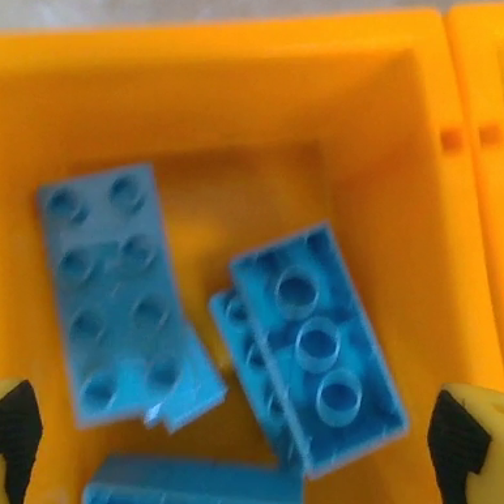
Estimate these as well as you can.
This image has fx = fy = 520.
> Would you need to slide right to line up with the blue lego at [317, 342]? Format: JSON
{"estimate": true}
> Operator question: how far should I jog the arm left/right and up/down to center on the larger blue brick at [154, 492]? Report lengths in cm. Format: JSON Use signs: + is right and down.
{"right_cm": -2.2, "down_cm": 6.2}
> Distance, please: fingertips to the small blue brick at [227, 310]. Report lengths in cm. Format: JSON
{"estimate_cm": 6.7}
> Still short of the blue lego at [317, 342] after the jaws advance 10 cm straight ahead? Format: JSON
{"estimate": false}
